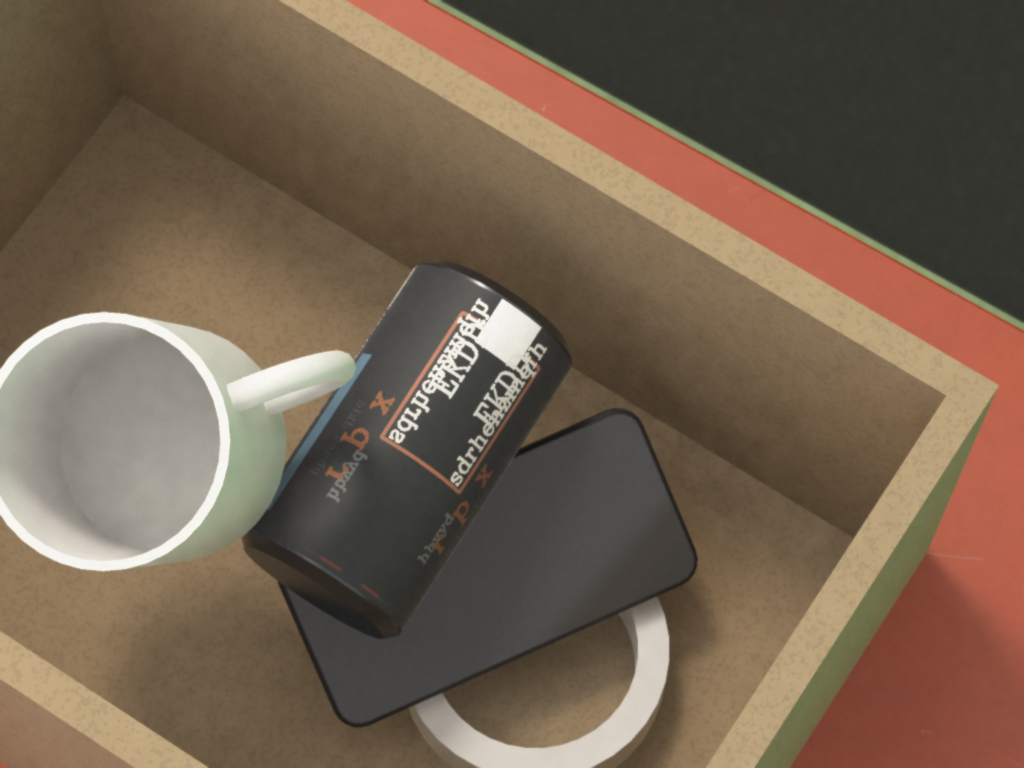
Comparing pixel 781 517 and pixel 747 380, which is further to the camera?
pixel 781 517

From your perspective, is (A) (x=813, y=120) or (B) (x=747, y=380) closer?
(B) (x=747, y=380)

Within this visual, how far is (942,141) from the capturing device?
177.8 centimetres

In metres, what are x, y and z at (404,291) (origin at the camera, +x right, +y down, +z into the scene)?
(-0.038, -0.033, 1.062)

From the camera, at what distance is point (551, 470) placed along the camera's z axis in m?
1.09

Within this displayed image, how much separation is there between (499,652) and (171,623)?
0.425 ft

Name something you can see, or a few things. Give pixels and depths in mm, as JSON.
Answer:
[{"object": "can", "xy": [409, 447], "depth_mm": 1030}, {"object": "phone", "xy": [519, 571], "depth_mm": 1094}]

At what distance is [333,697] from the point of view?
1.09 meters

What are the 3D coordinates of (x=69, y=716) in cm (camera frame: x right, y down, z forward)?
(-13.9, 10.4, 94.8)

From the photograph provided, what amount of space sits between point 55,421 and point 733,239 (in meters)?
0.24

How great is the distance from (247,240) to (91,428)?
17.1cm

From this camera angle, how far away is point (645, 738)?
3.670 ft

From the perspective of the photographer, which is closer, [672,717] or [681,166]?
[672,717]

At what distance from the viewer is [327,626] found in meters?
1.08

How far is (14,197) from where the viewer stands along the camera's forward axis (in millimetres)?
1171

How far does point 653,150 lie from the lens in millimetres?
1211

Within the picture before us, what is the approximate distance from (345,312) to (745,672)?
211 mm

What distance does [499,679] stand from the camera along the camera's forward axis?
1126mm
